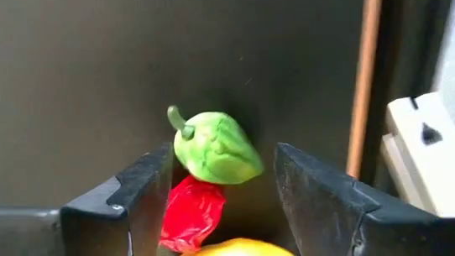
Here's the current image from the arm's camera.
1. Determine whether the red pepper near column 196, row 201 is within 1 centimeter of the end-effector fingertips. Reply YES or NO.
NO
